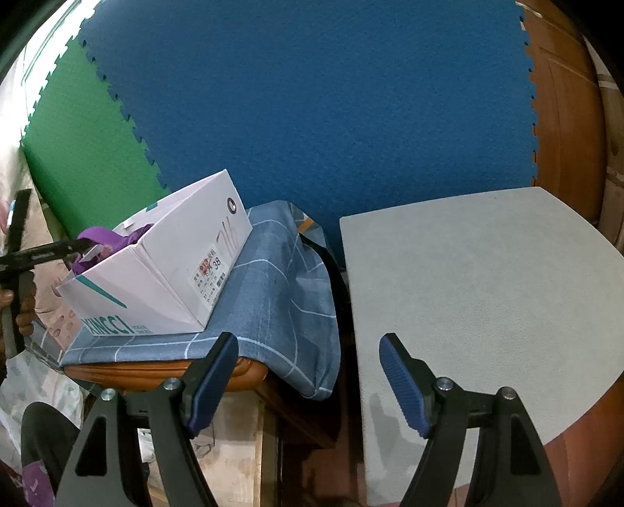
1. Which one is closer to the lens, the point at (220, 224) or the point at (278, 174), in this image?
point at (220, 224)
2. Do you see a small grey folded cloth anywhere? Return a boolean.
false
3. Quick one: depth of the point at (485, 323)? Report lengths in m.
0.174
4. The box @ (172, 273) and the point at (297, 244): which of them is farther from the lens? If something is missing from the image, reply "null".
point at (297, 244)
